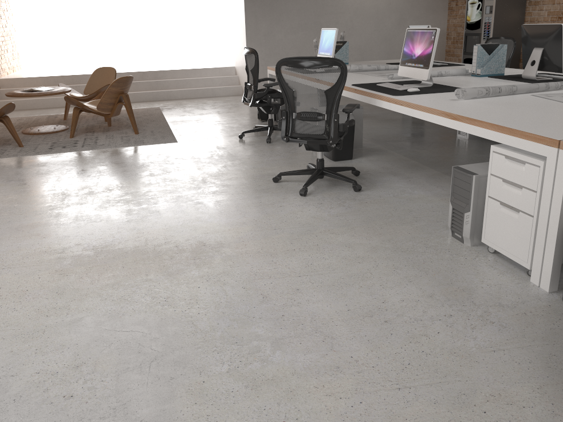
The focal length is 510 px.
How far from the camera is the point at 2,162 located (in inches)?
213

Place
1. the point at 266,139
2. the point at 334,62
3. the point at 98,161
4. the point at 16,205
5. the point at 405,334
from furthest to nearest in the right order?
1. the point at 266,139
2. the point at 98,161
3. the point at 16,205
4. the point at 334,62
5. the point at 405,334

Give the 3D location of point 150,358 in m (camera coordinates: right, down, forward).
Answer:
(-0.55, 0.62, 2.17)

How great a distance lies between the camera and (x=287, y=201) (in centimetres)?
397

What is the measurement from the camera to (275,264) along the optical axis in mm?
2959

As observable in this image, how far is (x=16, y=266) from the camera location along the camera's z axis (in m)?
3.03

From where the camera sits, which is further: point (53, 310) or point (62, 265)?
point (62, 265)

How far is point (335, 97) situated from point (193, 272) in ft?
6.00

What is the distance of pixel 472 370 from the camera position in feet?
6.69

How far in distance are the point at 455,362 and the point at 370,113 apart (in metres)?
5.96

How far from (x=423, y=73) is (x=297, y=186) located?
55.4 inches

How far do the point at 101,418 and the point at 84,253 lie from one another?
1510mm

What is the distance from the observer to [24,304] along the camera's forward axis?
8.56ft

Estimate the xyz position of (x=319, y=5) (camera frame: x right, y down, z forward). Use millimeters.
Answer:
(723, -3873, 9378)

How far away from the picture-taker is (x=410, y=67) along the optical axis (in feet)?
14.2

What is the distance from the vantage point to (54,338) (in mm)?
2325

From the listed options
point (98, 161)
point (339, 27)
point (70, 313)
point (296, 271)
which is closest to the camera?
point (70, 313)

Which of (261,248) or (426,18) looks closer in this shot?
(261,248)

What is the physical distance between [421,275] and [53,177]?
3.62m

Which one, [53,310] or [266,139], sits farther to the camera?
[266,139]

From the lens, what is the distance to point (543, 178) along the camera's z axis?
250 cm

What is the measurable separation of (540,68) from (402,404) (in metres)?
3.89

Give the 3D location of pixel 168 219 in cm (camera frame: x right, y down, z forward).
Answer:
(-82, 6, 368)
